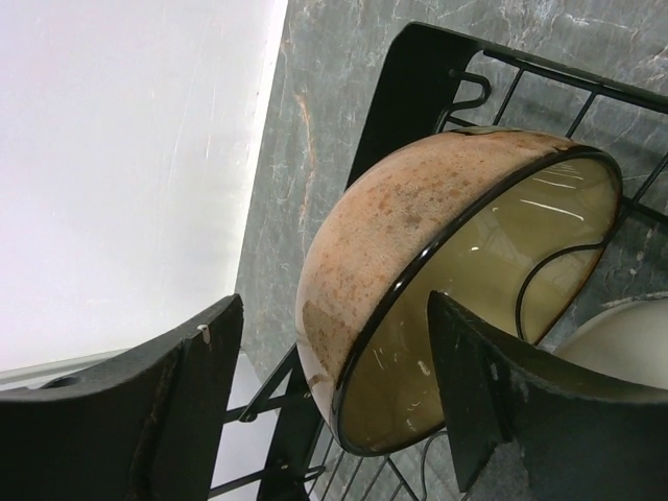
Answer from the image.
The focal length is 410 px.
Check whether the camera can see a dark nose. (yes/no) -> no
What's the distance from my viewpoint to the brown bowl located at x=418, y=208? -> 0.10 meters
